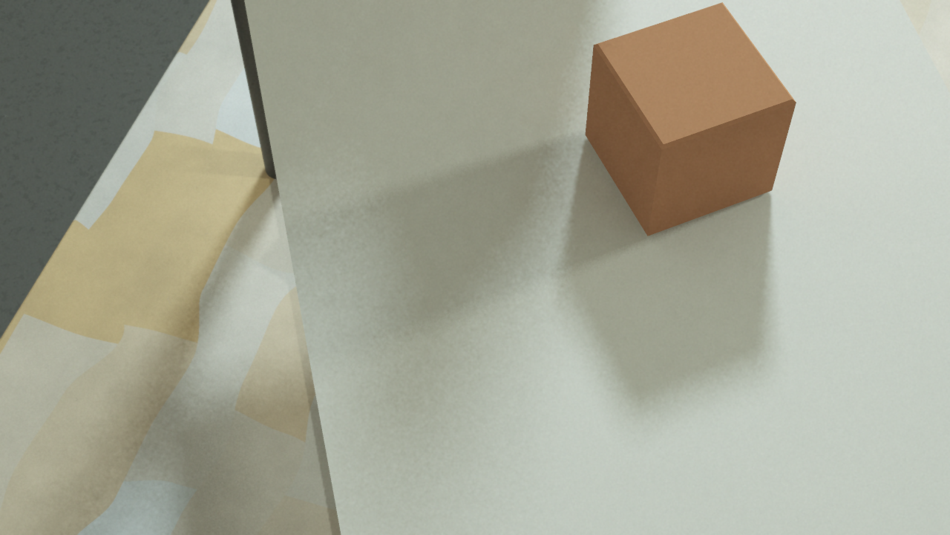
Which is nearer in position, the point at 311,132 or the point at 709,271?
the point at 709,271

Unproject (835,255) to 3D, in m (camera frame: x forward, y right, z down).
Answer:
(0.395, 0.100, -0.003)

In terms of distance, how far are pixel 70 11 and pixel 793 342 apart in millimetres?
1628

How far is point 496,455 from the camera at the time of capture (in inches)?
14.20

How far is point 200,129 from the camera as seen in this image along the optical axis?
0.91 m

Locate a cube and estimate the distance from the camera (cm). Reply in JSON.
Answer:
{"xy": [686, 117], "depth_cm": 37.1}

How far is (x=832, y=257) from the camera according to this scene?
394mm

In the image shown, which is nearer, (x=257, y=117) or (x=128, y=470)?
(x=128, y=470)

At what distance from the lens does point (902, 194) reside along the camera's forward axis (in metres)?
0.41

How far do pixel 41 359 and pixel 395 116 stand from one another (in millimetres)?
459

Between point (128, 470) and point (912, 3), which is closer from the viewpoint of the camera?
point (128, 470)

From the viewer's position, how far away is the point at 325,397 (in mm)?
370

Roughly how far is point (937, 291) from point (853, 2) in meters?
0.11

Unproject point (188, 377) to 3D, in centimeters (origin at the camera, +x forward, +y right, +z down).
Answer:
(80.5, -16.2, 6.2)

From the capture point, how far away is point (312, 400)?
0.80 meters

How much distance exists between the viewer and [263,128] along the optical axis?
2.774 feet

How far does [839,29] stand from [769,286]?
0.332ft

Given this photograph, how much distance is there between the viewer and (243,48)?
0.79 m
